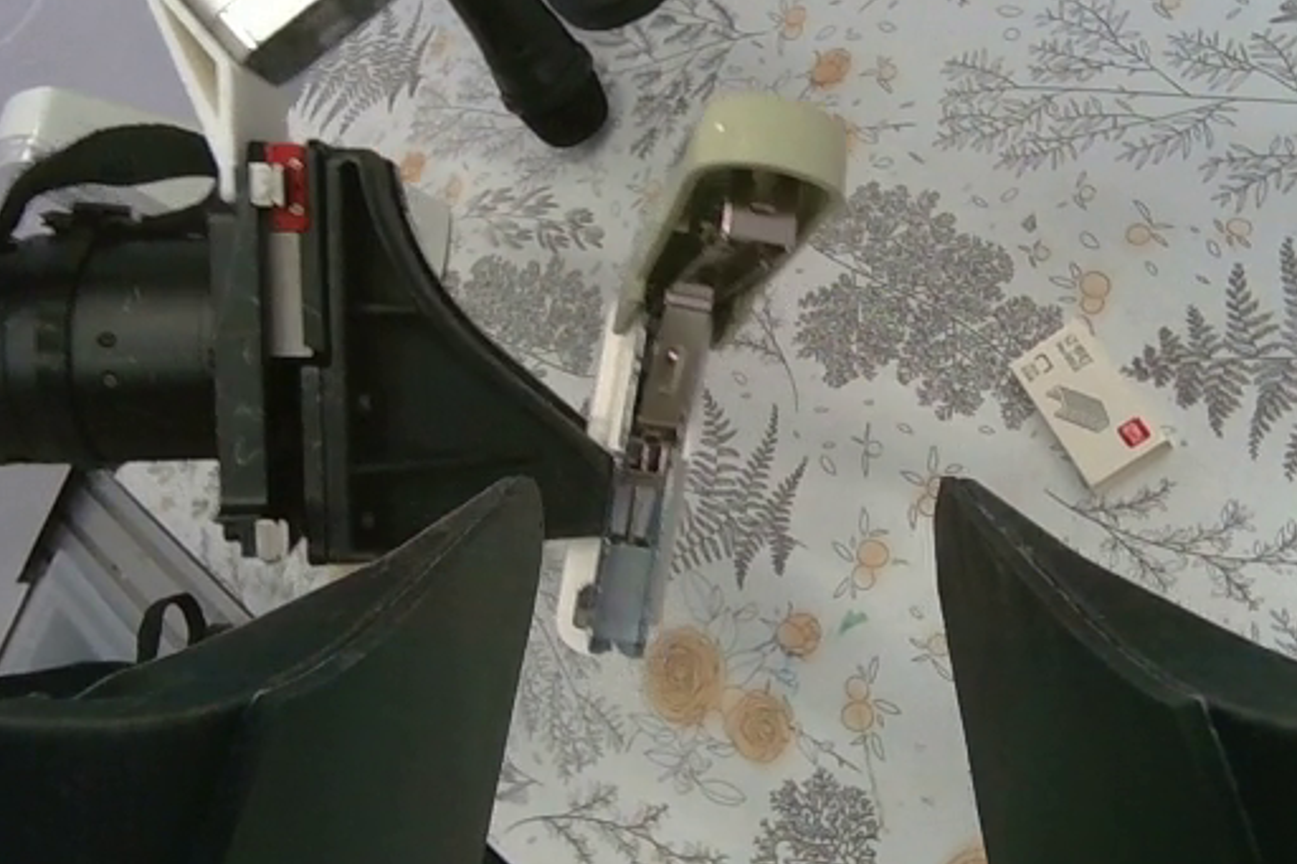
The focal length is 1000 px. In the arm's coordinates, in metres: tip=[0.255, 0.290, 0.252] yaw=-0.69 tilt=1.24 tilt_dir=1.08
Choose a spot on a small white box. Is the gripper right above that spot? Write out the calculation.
Small white box: at (1095, 414)
Going straight down, the gripper lands at: (1087, 616)
Offset right in the picture ≈ 0.013 m
Offset up in the picture ≈ 0.066 m
Picture right, in the arm's axes = (cos(yaw), sin(yaw)) = (cos(-0.69), sin(-0.69)) = (0.771, -0.637)
Picture up, in the arm's axes = (-sin(yaw), cos(yaw)) = (0.637, 0.771)
Move = offset right × picture right + offset up × picture up = 0.013 × (0.771, -0.637) + 0.066 × (0.637, 0.771) = (0.052, 0.043) m
Target = tip + move = (0.255, 0.290) + (0.052, 0.043) = (0.307, 0.333) m
Length of the move = √(0.052² + 0.043²) = 0.067 m
Lined up (within 0.02 m)? 0.067 ≥ 0.02, so no
